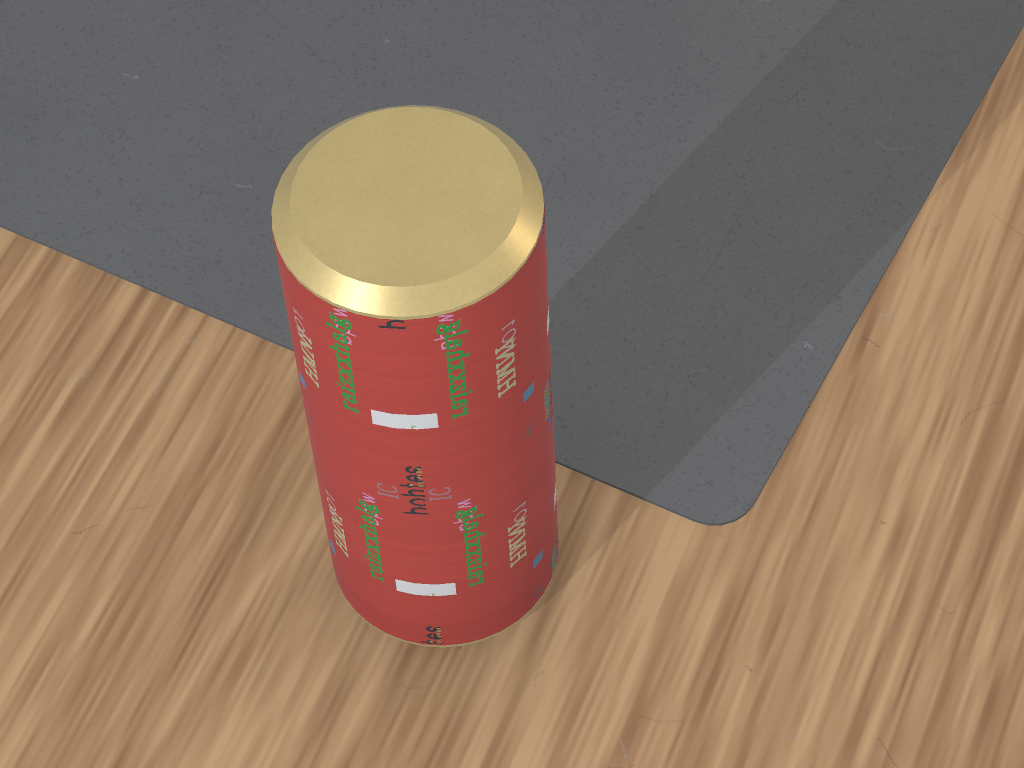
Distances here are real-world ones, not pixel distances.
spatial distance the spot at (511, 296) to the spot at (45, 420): 182 mm
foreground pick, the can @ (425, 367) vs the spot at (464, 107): the can @ (425, 367)
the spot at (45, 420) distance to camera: 619 mm
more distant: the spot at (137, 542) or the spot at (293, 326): the spot at (137, 542)
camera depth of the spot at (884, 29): 683 mm
